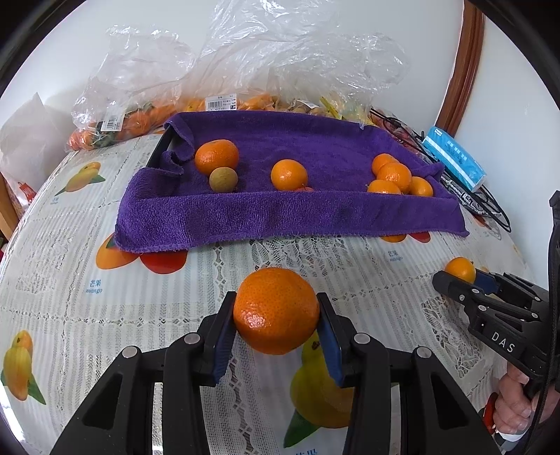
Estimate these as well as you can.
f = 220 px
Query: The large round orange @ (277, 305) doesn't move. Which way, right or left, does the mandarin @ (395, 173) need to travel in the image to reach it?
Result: Left.
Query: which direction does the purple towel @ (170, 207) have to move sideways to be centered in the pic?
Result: Right.
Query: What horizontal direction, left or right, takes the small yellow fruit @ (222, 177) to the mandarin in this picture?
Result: Right.
